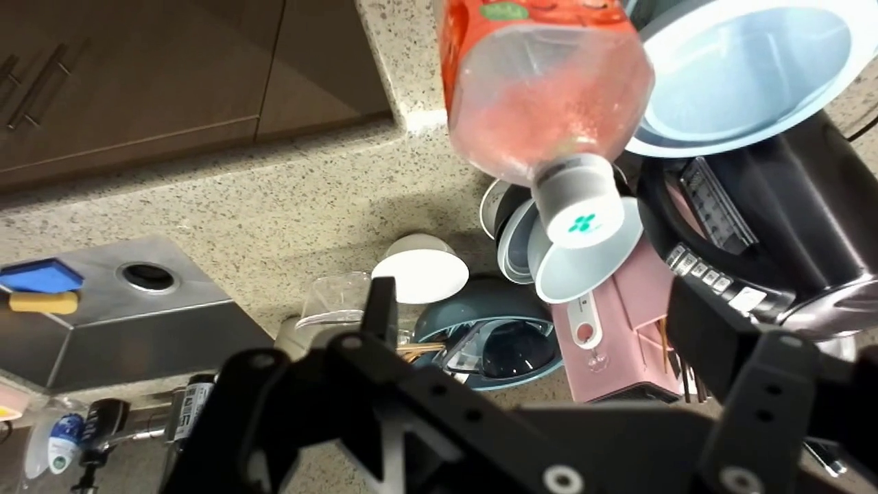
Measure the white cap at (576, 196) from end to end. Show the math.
Physical size ≈ 3.6 cm
Opposite edges: (566, 158), (589, 245)
Size in the image = √((589 - 566)² + (245 - 158)²) = 90 px
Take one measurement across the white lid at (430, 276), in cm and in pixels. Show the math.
Physical size ≈ 12.5 cm
Opposite edges: (372, 276), (468, 276)
Size in the image = 468 - 372 = 96 px
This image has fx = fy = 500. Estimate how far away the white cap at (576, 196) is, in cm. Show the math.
Depth = focal length × physical size / size in the image = 500 × 3.6 / 90 = 20.0 cm
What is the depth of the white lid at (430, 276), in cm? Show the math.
Depth = focal length × physical size / size in the image = 500 × 12.5 / 96 = 65.1 cm
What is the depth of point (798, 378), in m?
0.097
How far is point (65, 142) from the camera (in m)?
0.686
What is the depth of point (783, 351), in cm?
11.3
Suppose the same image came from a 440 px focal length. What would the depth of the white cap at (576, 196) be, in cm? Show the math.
Depth = focal length × physical size / size in the image = 440 × 3.6 / 90 = 17.6 cm
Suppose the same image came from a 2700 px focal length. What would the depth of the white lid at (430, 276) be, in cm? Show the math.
Depth = focal length × physical size / size in the image = 2700 × 12.5 / 96 = 351.6 cm
